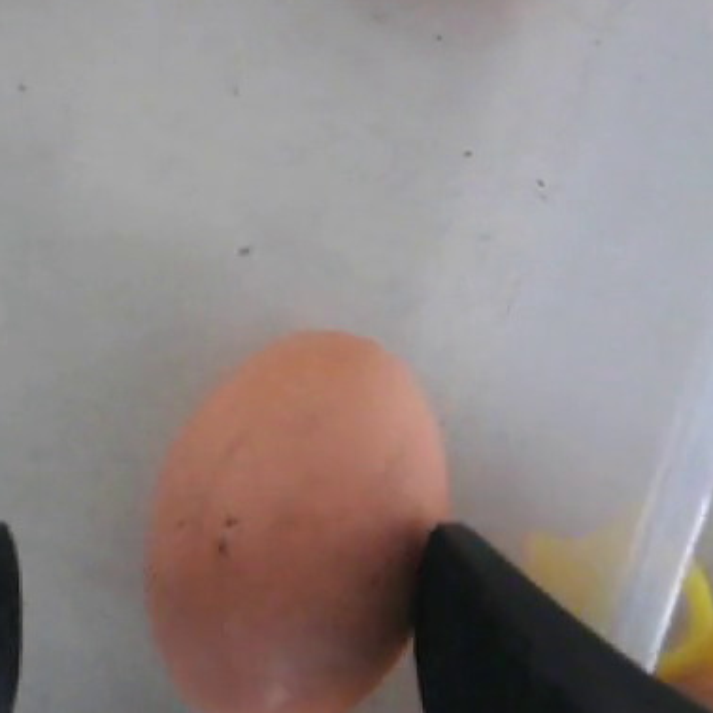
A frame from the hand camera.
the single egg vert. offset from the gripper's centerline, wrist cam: Up: 0.008 meters.
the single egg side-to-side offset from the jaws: Right: 0.008 meters.
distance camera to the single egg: 0.117 meters.
